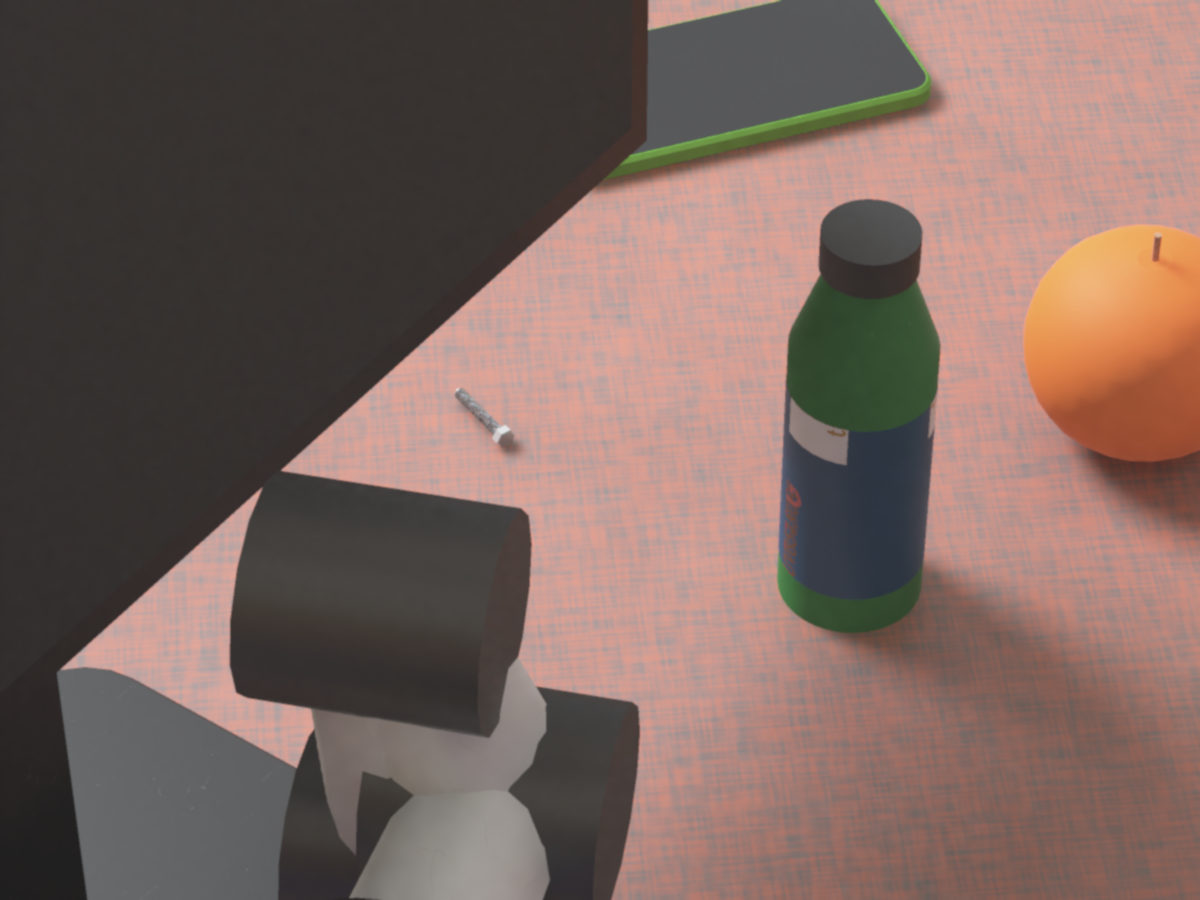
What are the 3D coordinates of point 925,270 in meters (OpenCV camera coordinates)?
(0.112, -0.062, 1.366)

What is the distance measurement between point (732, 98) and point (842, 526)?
262 millimetres

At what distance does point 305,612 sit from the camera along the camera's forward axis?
871mm

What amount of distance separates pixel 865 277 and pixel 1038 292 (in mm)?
145

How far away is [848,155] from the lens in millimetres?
1411

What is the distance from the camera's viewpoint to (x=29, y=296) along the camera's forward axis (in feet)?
3.172

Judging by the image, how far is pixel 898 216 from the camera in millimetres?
1161

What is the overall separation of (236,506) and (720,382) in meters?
0.272

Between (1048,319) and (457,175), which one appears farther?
(1048,319)

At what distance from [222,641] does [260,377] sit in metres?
0.181

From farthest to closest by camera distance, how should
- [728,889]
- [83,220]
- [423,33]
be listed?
1. [728,889]
2. [423,33]
3. [83,220]

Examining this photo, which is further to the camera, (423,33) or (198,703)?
(198,703)

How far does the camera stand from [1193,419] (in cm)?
125.7

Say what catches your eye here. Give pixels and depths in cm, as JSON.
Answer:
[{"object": "phone", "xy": [771, 77], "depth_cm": 143.0}]

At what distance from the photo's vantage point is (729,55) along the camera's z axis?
4.723 feet

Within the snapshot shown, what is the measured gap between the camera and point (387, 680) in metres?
0.872

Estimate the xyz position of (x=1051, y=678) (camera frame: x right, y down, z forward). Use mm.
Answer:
(140, 71, 1225)

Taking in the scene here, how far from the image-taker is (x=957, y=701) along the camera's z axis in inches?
47.95
